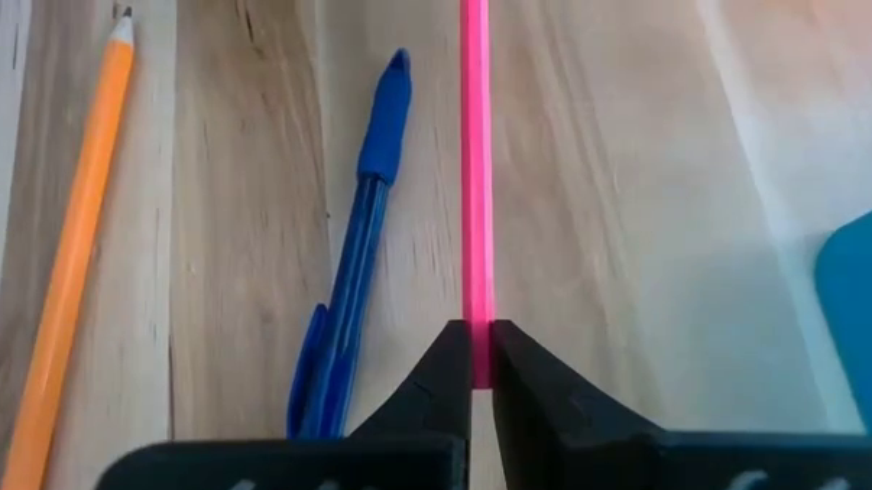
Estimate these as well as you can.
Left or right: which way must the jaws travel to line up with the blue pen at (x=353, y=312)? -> Should be left.
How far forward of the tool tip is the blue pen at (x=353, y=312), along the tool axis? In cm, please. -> Still 1.5 centimetres.
